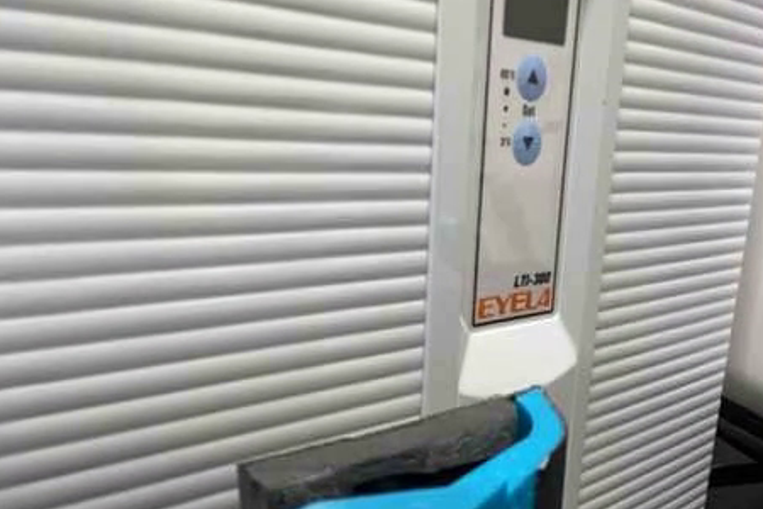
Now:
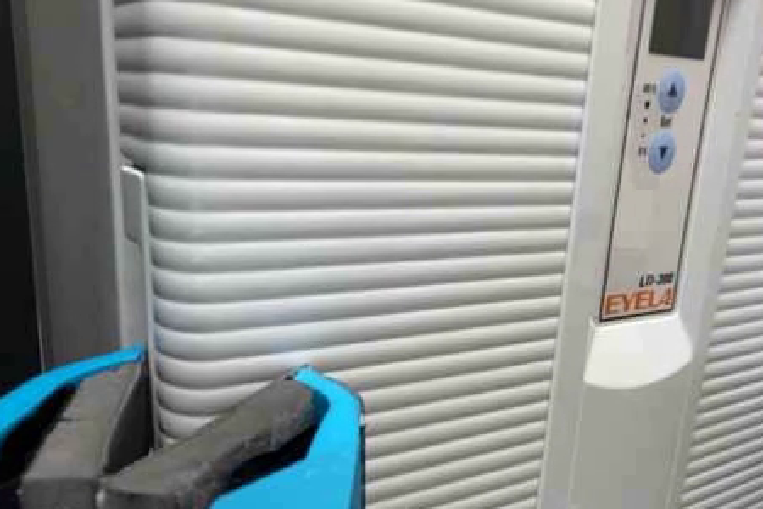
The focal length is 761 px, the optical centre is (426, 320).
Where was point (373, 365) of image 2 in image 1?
[205, 386]
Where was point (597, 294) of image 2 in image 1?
[468, 296]
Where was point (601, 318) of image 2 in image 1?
[474, 322]
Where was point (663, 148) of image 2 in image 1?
[528, 138]
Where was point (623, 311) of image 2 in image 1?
[498, 314]
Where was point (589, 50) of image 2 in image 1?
[435, 29]
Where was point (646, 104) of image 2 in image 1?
[505, 91]
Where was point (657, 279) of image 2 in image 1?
[533, 278]
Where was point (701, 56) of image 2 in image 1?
[561, 41]
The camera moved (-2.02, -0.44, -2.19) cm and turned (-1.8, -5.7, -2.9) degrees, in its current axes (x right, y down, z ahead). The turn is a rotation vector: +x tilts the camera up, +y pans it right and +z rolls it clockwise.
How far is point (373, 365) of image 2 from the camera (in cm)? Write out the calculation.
In image 1: (205, 386)
Lens distortion: small
With the camera's turn undone = (205, 386) rotated by (1.8, 5.7, 2.9) degrees = (283, 352)
Disparity in x = 283 − 373 = -90 px
Pixels from centre = 283 − 426 = -143 px
Depth = (focal length × move right − pixels from centre × move ahead) / disparity = (761 × (-2.02) − (-143) × (-2.19)) / (-90) = (-1537.22 − 313.17) / (-90) = -1850.39 / (-90) = 20.6 cm
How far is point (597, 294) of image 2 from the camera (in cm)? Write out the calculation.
In image 1: (468, 296)
Lens distortion: small
With the camera's turn undone = (468, 296) rotated by (1.8, 5.7, 2.9) degrees = (546, 276)
Disparity in x = 546 − 597 = -51 px
Pixels from centre = 546 − 426 = 120 px
Depth = (focal length × move right − pixels from centre × move ahead) / disparity = (761 × (-2.02) − 120 × (-2.19)) / (-51) = (-1537.22 − (-262.8)) / (-51) = -1274.42 / (-51) = 25.0 cm
